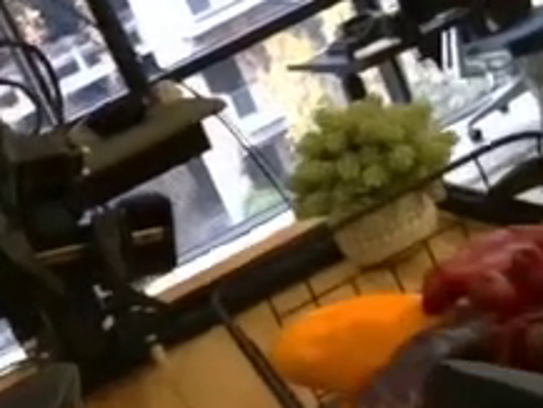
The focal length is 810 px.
- What is the distance between the camera and pixel <321, 16>?
- about 3.8 metres
- Please determine whether pixel <61, 148> is closer to the camera than pixel <354, 3>.
- yes
- Quick one: pixel <201, 234> nearer the lens than pixel <118, 161>?
- no
- Need the farther of pixel <251, 251> and pixel <223, 91> from the camera.
- pixel <223, 91>
- Find the real distance, not the image one, between pixel <61, 148> and pixel <321, 16>.
- about 3.3 metres
- Pixel <223, 91> to pixel <354, 3>, how far?
- about 0.7 metres
